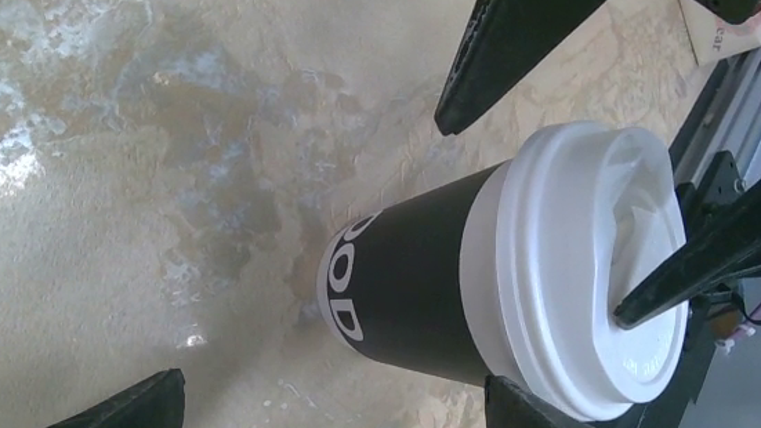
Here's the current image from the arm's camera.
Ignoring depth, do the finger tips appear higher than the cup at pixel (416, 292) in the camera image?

no

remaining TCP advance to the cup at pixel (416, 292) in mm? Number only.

32

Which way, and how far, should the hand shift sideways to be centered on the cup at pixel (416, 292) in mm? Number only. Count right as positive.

26

